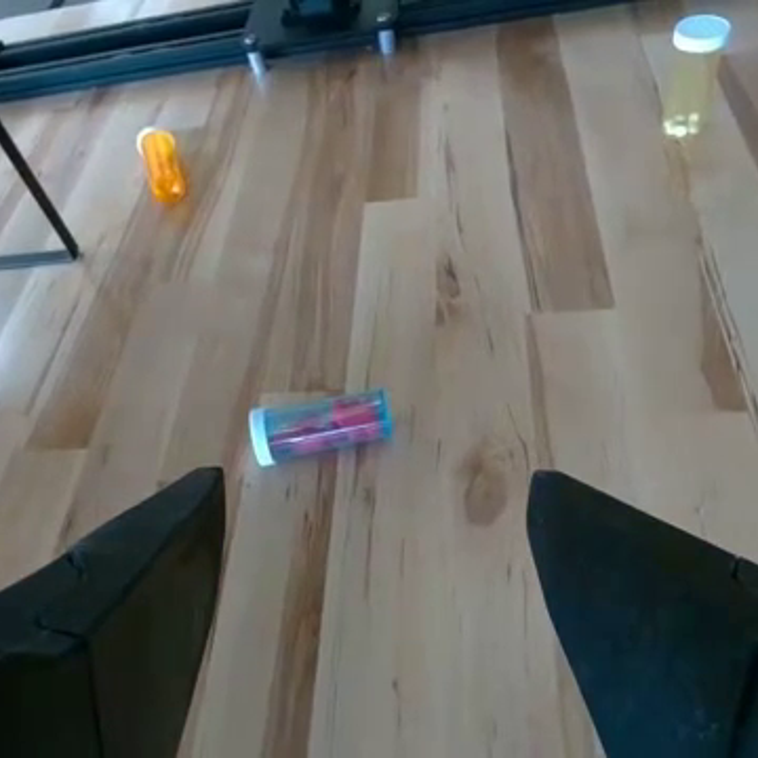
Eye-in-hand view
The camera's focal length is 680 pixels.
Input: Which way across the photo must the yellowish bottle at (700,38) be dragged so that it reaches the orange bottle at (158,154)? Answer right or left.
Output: left
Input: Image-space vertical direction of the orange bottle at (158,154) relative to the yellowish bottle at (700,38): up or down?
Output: down
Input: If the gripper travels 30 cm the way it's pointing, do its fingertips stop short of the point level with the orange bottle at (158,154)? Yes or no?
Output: yes
